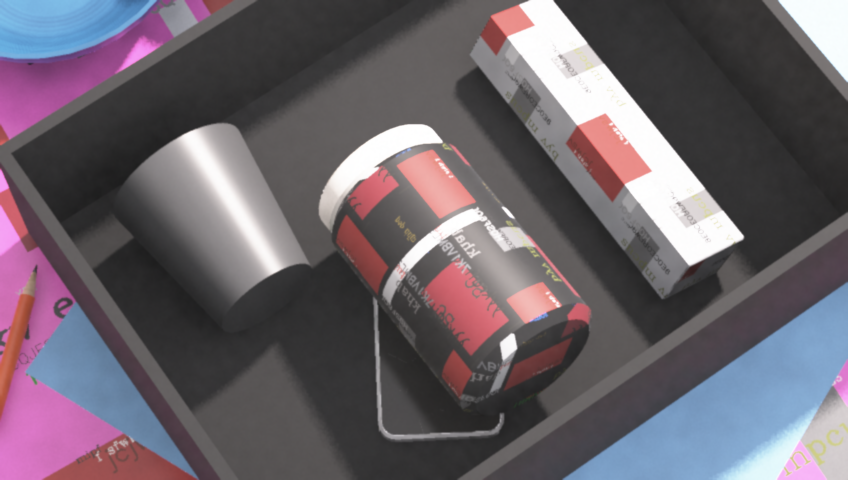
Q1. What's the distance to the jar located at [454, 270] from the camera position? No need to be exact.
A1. 1.3m.

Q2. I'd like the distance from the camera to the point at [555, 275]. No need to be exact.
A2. 1.3m.

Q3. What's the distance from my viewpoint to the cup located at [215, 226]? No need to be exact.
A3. 1.3m.

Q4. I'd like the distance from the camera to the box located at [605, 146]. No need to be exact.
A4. 1.3m.

